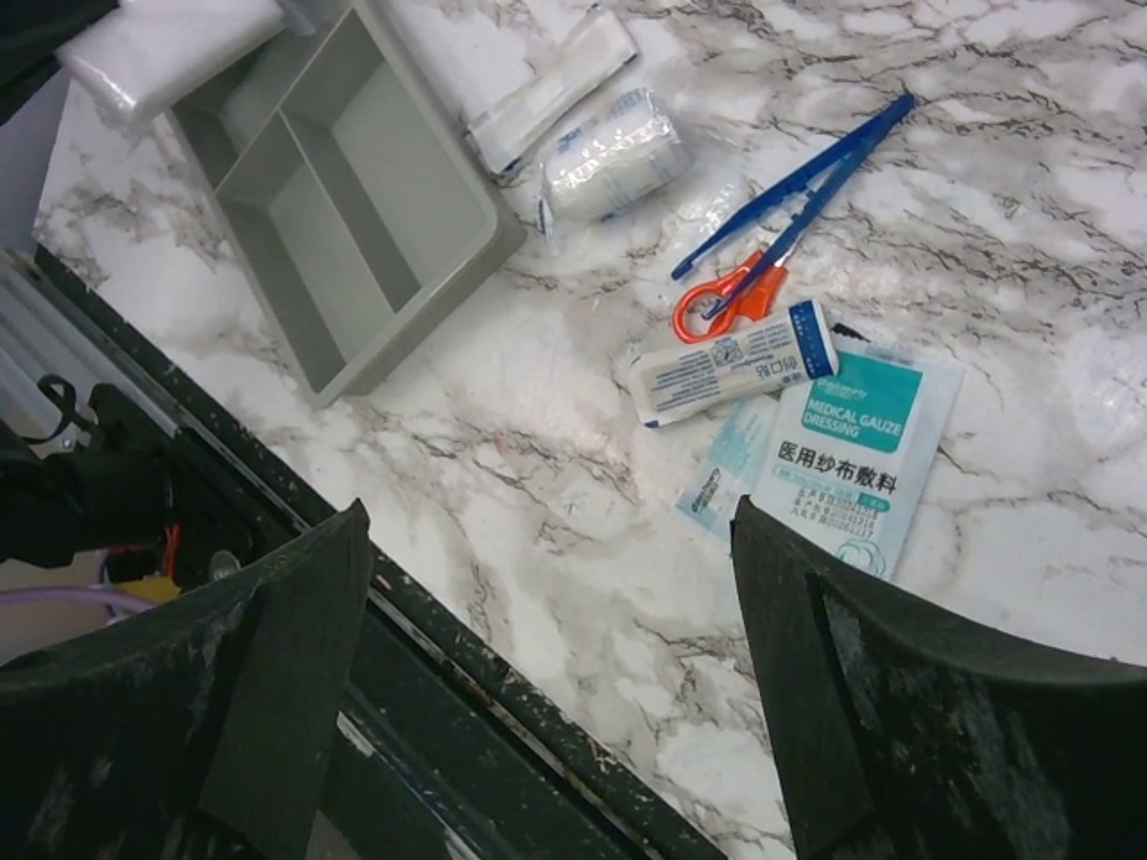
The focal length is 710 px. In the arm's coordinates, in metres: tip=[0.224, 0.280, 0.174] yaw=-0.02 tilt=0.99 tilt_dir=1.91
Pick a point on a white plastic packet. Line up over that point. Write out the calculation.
White plastic packet: at (599, 45)
Spot straight below the gripper: (745, 490)
Offset right in the image ≈ -0.055 m
Offset up in the image ≈ 0.193 m
Image right, in the arm's axes = (cos(yaw), sin(yaw)) = (cos(-0.02), sin(-0.02)) = (1.000, -0.020)
Image up, in the arm's axes = (-sin(yaw), cos(yaw)) = (0.020, 1.000)
Move = offset right × image right + offset up × image up = -0.055 × (1.000, -0.020) + 0.193 × (0.020, 1.000) = (-0.051, 0.194) m
New position = tip + move = (0.224, 0.280) + (-0.051, 0.194) = (0.173, 0.474) m
Length of the move = √((-0.051)² + 0.194²) = 0.201 m
Lined up already (within 0.02 m)? 0.201 ≥ 0.02, so no
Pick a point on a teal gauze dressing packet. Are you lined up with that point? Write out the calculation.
Teal gauze dressing packet: at (853, 439)
Spot straight below the gripper: (745, 490)
Offset right in the image ≈ 0.043 m
Offset up in the image ≈ 0.019 m
Image right, in the arm's axes = (cos(yaw), sin(yaw)) = (cos(-0.02), sin(-0.02)) = (1.000, -0.020)
Image up, in the arm's axes = (-sin(yaw), cos(yaw)) = (0.020, 1.000)
Move = offset right × image right + offset up × image up = 0.043 × (1.000, -0.020) + 0.019 × (0.020, 1.000) = (0.043, 0.018) m
New position = tip + move = (0.224, 0.280) + (0.043, 0.018) = (0.267, 0.298) m
Length of the move = √(0.043² + 0.018²) = 0.047 m
Lined up (within 0.02 m)? 0.047 ≥ 0.02, so no
